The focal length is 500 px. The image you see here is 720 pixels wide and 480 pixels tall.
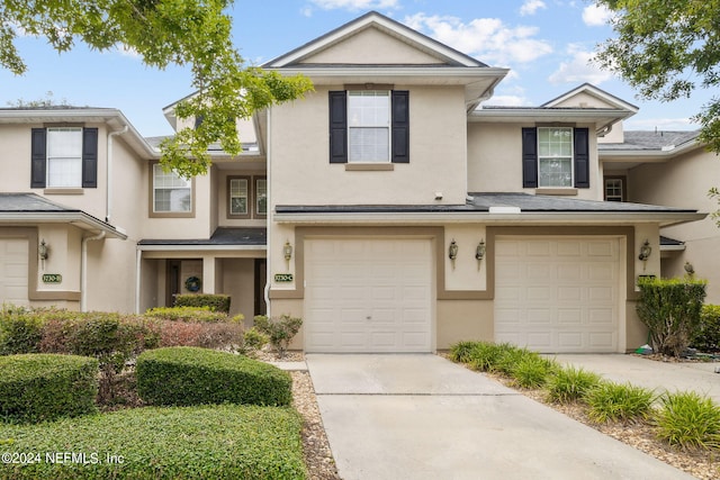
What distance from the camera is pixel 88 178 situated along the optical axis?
41.1ft

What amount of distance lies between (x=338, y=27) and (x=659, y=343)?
370 inches

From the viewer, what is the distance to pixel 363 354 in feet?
33.5

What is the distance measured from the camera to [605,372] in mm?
8359

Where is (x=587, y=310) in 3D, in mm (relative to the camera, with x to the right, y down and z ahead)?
(4909, 1527, 10672)

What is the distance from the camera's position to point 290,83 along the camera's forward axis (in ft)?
24.7

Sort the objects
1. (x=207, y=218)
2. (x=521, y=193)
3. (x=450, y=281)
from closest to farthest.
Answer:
(x=450, y=281), (x=521, y=193), (x=207, y=218)

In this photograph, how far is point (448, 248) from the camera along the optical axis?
33.9 ft

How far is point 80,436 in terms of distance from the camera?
390 cm

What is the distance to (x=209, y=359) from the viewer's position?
5273 millimetres

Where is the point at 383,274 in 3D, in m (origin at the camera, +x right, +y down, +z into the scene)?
(0.49, 0.74, 10.48)

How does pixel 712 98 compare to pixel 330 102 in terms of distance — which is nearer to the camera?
pixel 712 98

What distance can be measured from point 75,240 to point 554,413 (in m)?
10.5

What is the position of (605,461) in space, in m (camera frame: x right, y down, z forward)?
(2.20, 1.98, 4.43)

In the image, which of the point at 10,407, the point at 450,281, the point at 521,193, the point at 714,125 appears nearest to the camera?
the point at 10,407

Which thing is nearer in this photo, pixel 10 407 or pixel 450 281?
pixel 10 407

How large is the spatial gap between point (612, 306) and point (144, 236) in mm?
12737

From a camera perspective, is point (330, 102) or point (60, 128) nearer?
point (330, 102)

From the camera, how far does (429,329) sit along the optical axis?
10.4 meters

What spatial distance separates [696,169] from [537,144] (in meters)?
5.37

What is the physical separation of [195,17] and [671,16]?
277 inches

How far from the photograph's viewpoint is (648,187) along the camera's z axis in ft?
52.9

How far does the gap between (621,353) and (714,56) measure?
19.4ft
